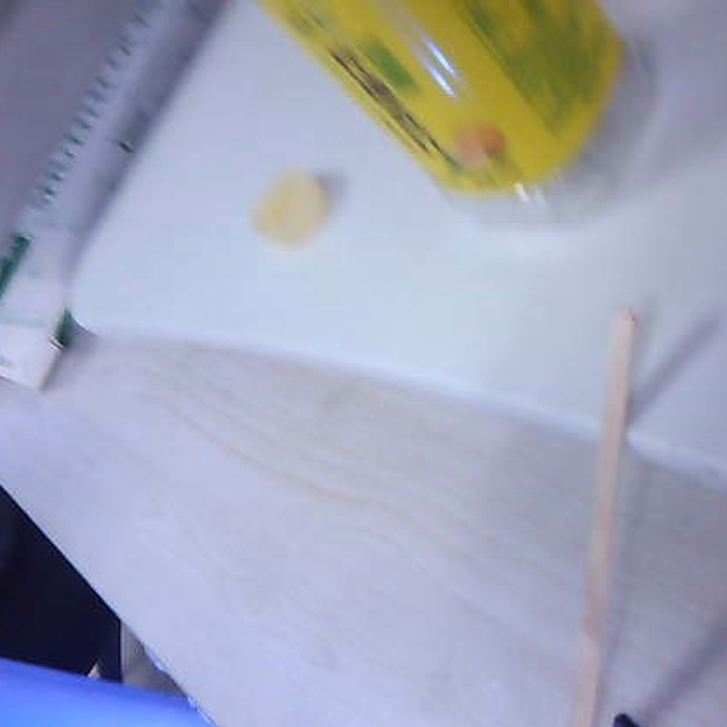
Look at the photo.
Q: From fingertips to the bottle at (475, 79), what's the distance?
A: 15.7 cm
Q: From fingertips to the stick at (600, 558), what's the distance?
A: 16.6 cm
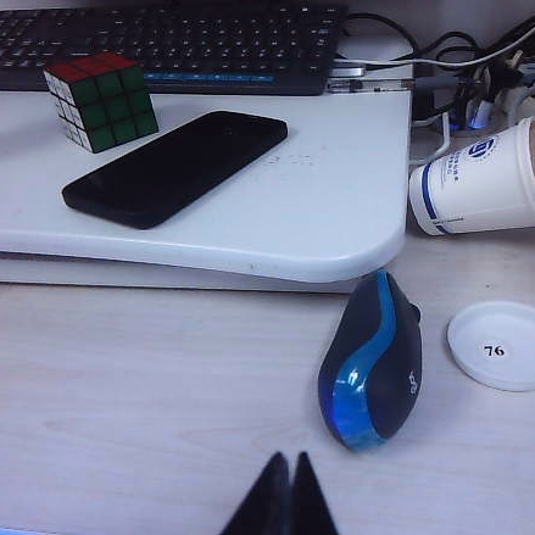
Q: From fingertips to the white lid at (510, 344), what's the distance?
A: 25.6 cm
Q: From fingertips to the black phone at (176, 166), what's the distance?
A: 33.0 cm
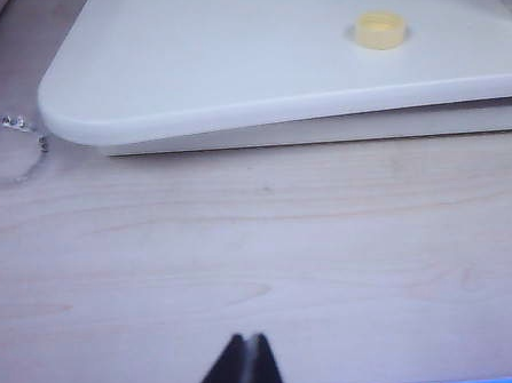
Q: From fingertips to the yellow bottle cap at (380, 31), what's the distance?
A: 27.7 cm
